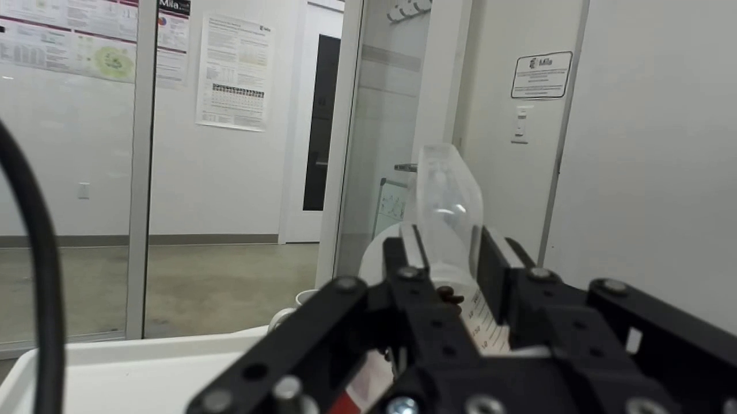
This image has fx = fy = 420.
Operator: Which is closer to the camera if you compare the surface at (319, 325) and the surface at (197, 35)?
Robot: surface at (319, 325)
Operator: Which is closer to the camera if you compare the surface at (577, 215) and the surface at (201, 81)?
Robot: surface at (577, 215)
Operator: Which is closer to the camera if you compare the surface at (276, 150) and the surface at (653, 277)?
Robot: surface at (653, 277)
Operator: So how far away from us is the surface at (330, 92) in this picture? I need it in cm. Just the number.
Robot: 381
